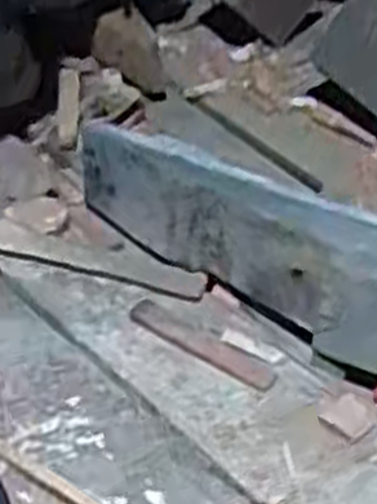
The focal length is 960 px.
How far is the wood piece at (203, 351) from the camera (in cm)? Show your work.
Edge pixels: (133, 307), (274, 382)
Physical span ≈ 15.0 cm
Apparent span = √((274 − 133)² + (382 − 307)²) = 160 px
Depth = focal length × physical span / apparent span = 960 × 15.0 / 160 = 90.0 cm
